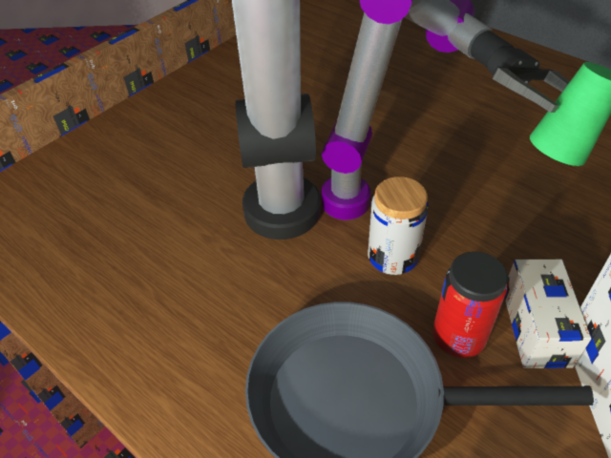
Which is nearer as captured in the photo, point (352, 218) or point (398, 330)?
point (398, 330)

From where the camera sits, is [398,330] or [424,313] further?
[424,313]

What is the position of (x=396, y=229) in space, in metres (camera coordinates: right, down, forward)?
(0.124, 0.001, 0.792)

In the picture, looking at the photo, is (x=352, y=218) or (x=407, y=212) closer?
(x=407, y=212)

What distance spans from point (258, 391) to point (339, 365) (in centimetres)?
11.5

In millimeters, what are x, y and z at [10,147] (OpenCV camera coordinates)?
(-524, -145, 1048)

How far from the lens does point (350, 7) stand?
56.07 inches

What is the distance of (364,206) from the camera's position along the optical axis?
0.940 m

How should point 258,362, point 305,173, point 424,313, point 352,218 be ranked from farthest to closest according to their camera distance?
point 305,173 → point 352,218 → point 424,313 → point 258,362

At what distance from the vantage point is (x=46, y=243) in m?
0.935

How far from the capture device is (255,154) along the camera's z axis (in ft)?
2.642

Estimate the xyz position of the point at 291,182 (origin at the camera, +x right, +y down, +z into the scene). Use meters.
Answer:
(-0.021, -0.069, 0.874)

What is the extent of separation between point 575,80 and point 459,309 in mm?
305

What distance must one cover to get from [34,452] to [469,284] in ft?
4.842

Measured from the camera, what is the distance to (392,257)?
0.837 metres

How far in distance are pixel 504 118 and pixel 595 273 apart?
1.244 ft

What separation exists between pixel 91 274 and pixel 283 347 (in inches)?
13.00

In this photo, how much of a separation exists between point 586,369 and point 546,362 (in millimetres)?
47

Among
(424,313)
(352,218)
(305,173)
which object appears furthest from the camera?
(305,173)

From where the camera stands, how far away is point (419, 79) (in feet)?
3.973

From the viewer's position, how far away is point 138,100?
3.897 feet

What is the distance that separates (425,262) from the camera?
88.7cm

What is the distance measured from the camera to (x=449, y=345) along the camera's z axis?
29.99 inches
